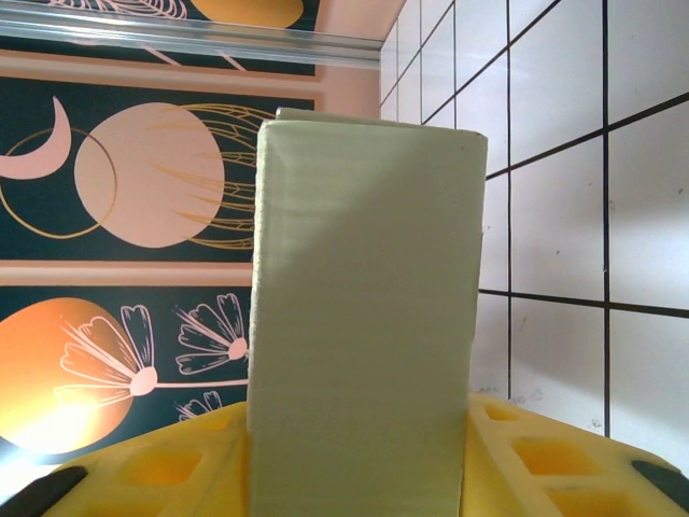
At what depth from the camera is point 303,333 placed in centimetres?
7.5

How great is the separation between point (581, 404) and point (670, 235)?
115mm

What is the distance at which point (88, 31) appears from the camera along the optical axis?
70.7 cm

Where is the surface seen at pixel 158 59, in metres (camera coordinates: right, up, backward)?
(-0.327, 0.358, -0.744)

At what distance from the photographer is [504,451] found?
0.066m

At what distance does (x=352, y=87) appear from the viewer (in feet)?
2.632

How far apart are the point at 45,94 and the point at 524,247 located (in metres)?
0.805

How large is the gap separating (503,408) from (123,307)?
775 millimetres

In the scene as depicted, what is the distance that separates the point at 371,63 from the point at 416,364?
2.687 feet

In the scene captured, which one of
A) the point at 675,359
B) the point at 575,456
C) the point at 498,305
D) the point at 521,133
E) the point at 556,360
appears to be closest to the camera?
the point at 575,456

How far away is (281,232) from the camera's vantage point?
74mm

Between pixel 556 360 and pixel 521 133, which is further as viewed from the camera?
pixel 521 133

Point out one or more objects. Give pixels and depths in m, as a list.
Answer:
- box [366,303]: 0.075 m

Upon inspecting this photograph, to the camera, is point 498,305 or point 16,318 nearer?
point 498,305

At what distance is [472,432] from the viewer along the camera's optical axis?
0.074 meters

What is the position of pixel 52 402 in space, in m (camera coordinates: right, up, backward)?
(-0.494, -0.235, -0.712)

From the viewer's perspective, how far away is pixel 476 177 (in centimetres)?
7.6

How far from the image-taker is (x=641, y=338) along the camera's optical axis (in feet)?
0.714
